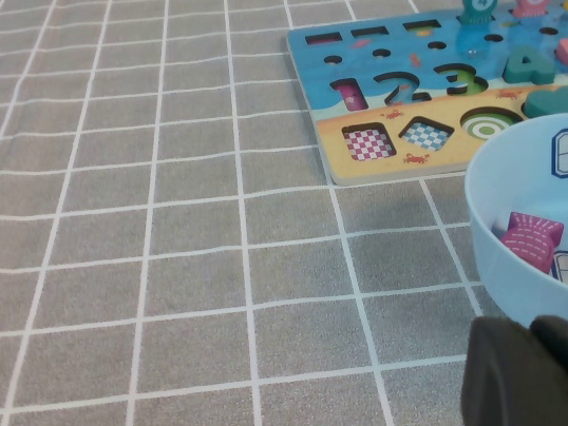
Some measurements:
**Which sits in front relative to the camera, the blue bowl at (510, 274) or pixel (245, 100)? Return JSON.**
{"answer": "blue bowl at (510, 274)"}

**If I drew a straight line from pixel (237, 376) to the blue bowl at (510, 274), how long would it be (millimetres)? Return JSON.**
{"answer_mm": 121}

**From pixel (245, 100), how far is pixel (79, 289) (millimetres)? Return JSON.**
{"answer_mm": 195}

